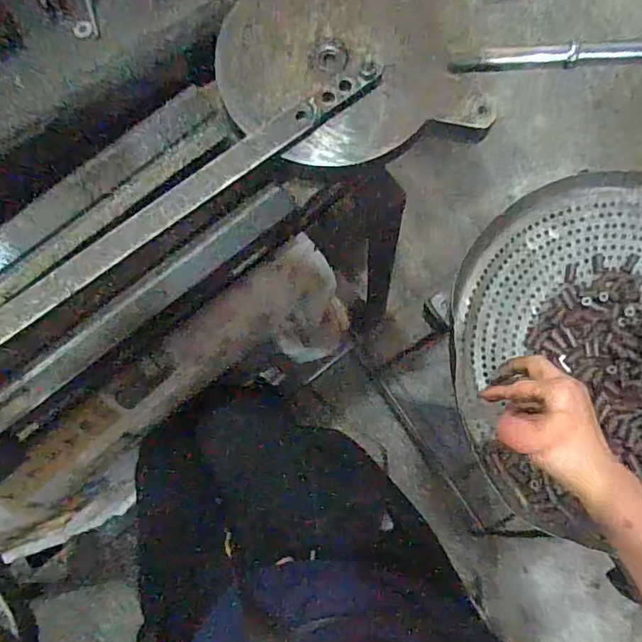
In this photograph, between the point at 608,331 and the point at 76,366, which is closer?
the point at 76,366

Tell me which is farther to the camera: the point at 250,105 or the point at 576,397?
the point at 250,105

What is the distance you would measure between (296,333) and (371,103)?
25.6cm

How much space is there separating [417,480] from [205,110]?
0.437 meters

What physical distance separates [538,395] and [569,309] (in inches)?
7.52

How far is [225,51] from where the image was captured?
46.3 centimetres

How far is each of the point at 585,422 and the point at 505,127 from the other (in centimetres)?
120.9

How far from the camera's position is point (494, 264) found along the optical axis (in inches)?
22.81

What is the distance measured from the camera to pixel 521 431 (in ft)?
1.341

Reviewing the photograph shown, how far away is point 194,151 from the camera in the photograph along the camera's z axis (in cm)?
47.9

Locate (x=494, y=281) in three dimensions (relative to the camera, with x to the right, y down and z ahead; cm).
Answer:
(19.8, -4.1, 57.5)

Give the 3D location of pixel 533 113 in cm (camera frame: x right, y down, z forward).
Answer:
(56.9, -54.1, 140.8)

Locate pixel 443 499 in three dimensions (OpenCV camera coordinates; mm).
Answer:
(138, 203, 543)

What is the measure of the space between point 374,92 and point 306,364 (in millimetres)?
298

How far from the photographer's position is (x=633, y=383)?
0.523 metres

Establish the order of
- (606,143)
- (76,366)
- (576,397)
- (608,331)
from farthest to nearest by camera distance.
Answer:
(606,143)
(608,331)
(76,366)
(576,397)

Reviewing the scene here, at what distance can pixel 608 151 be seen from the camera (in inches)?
55.50

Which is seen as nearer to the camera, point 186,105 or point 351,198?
point 186,105

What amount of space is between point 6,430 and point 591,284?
605 millimetres

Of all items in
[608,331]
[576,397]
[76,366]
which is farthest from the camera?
[608,331]

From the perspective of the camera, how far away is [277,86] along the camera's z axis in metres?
0.450

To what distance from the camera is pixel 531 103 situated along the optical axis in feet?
4.607

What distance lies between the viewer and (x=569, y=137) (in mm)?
1418
